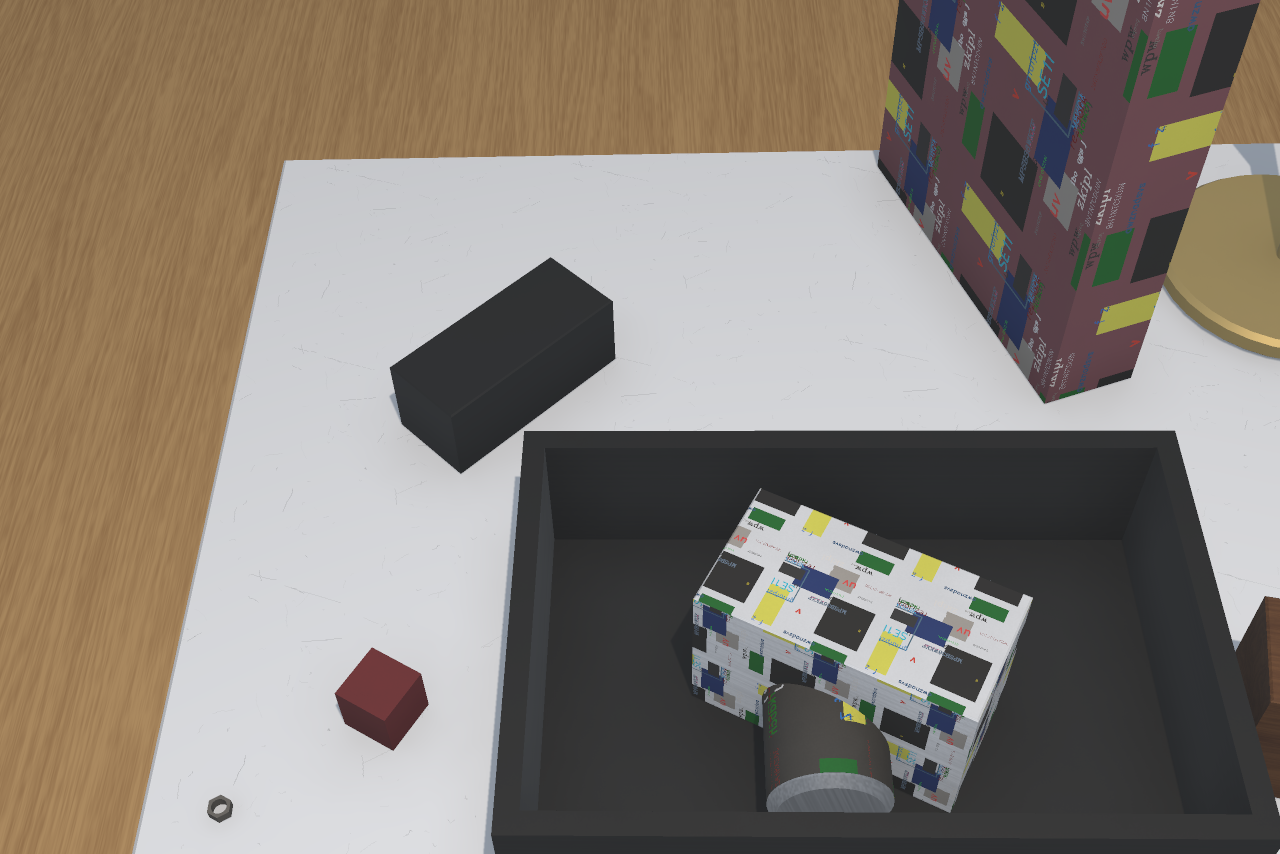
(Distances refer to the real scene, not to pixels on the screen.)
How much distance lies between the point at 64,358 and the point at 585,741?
1514mm

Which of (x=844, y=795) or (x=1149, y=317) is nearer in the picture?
(x=844, y=795)

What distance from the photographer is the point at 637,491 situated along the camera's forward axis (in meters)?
0.728

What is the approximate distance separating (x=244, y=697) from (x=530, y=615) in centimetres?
15.7

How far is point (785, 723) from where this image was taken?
2.102 feet

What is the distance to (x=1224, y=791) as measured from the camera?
612 mm

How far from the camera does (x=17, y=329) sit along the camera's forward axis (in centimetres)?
203.1

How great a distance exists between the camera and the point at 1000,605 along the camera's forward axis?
63.4 cm

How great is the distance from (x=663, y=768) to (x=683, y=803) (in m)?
0.019

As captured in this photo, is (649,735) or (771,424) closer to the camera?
(649,735)

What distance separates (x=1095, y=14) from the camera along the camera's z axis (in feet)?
2.185

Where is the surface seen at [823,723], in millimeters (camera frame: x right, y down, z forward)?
(76, 122, 632)

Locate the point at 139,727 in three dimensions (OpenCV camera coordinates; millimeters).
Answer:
(-539, 323, 1647)

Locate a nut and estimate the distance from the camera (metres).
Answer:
[217,802], 0.672 metres

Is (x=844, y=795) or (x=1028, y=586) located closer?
(x=844, y=795)

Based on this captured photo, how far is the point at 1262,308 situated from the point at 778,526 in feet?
1.140

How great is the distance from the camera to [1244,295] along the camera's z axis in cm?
84.3

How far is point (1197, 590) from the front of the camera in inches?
25.50
